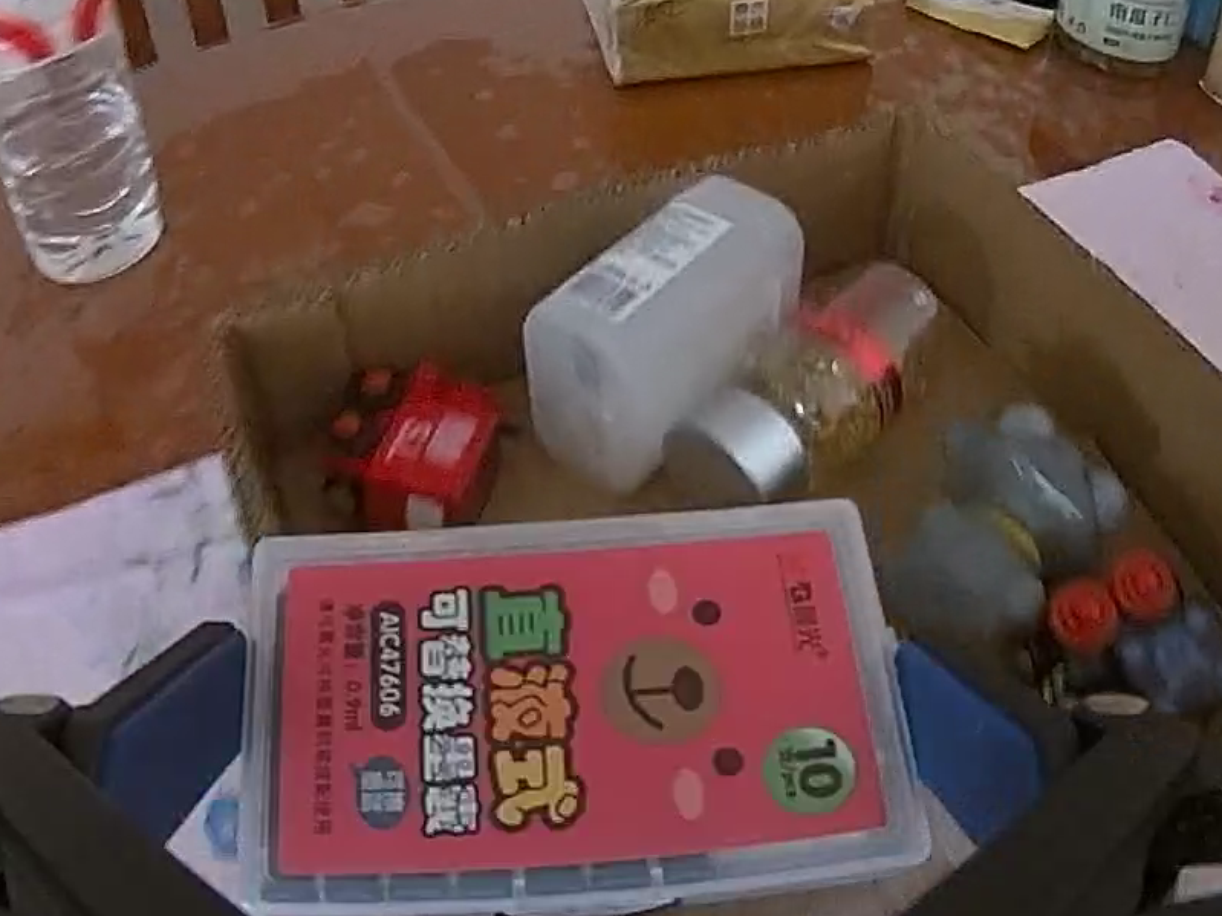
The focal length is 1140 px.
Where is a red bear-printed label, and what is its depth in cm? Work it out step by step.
Location: (591, 714)
Opposite edges: (280, 726), (863, 686)
Apparent size = √((863 − 280)² + (726 − 686)²) = 584 px
Real size ≈ 7.3 cm
Distance from the camera = focal length × real size / apparent size = 1140 × 7.3 / 584 = 14.2 cm
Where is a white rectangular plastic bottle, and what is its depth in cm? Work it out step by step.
Location: (667, 324)
Opposite edges: (541, 442), (777, 198)
Apparent size = √((777 − 541)² + (442 − 198)²) = 339 px
Real size ≈ 10.1 cm
Distance from the camera = focal length × real size / apparent size = 1140 × 10.1 / 339 = 34.0 cm
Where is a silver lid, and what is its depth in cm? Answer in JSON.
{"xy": [741, 448], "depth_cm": 29.9}
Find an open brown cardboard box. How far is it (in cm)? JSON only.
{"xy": [1126, 324], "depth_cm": 30.8}
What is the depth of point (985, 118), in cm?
50.7
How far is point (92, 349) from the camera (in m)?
0.416
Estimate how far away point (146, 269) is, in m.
0.450
